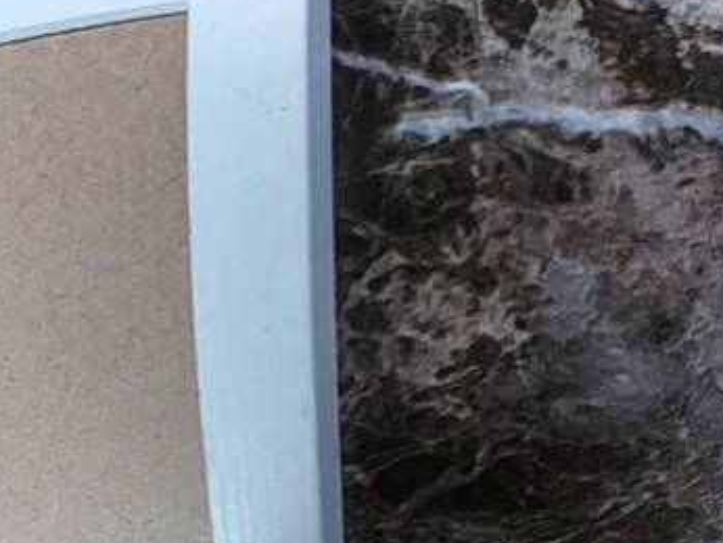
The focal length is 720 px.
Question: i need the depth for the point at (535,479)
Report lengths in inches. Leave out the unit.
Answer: 3.8

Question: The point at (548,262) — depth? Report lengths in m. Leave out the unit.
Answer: 0.094

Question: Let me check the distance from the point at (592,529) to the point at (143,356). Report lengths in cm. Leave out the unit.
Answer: 6.9

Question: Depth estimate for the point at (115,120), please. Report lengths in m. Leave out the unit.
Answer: 0.092

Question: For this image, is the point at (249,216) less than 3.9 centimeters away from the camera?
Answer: No.

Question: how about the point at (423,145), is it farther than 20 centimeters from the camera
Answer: No.

